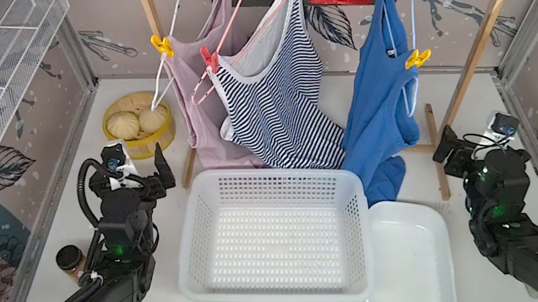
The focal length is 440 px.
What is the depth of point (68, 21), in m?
1.12
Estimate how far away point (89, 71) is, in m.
1.24
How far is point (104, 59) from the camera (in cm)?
123.5
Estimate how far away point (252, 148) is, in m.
0.86
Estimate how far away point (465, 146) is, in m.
0.77
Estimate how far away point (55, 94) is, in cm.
113.0
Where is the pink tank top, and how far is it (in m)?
(198, 86), 0.674 m
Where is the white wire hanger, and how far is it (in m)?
(155, 99), 0.643 m
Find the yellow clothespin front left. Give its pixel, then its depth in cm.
(166, 48), 64.9 cm
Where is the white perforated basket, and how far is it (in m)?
(304, 230), 0.937 m
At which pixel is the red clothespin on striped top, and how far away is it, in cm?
(213, 62), 67.1 cm
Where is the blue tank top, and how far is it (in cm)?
(384, 122), 77.6 cm
